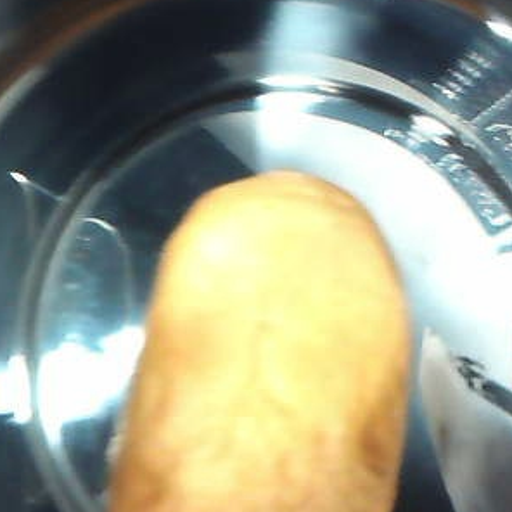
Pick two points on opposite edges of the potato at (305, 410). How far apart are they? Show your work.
Real size ≈ 4.9 cm
Endpoints: (126, 398), (405, 418)
Apparent size = √((405 - 126)² + (418 - 398)²) = 280 px
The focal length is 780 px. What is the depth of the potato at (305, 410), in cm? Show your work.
Depth = focal length · real size / apparent size = 780 · 4.9 / 280 = 13.7 cm
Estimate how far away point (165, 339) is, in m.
0.14
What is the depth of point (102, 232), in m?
0.21
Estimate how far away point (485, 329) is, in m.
0.21
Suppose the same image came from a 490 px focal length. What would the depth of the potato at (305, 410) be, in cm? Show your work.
Depth = focal length · real size / apparent size = 490 · 4.9 / 280 = 8.6 cm
